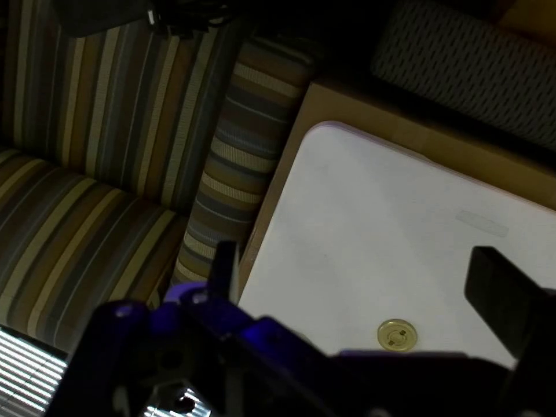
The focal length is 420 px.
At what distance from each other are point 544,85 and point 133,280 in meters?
0.806

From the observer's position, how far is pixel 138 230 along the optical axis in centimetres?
94.1

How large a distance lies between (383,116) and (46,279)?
721mm

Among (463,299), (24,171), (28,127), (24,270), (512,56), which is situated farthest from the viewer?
(28,127)

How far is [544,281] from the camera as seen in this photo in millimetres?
667

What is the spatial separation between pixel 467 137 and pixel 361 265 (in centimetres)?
26.5

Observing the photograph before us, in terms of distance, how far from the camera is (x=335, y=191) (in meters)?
0.677

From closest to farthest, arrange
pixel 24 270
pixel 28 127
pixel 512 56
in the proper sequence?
1. pixel 512 56
2. pixel 24 270
3. pixel 28 127

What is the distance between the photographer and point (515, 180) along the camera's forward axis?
655mm

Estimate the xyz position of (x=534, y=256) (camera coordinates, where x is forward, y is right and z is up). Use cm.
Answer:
(65.5, 39.5, -7.4)

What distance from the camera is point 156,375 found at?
0.112m

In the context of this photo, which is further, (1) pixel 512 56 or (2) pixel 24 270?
(2) pixel 24 270

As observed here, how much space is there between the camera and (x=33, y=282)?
0.858 m

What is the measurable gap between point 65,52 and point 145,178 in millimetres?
325

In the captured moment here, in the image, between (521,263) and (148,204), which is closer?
(521,263)

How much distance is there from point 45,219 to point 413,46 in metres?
0.799

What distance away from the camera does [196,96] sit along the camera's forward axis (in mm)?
917

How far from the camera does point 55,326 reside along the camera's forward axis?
84.0 cm

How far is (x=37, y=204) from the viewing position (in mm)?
927

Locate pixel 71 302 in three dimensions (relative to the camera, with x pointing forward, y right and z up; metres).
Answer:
(0.845, -0.410, -0.186)

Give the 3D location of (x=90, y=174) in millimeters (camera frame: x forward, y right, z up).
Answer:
(1042, -459, 84)

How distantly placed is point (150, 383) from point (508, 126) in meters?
0.702
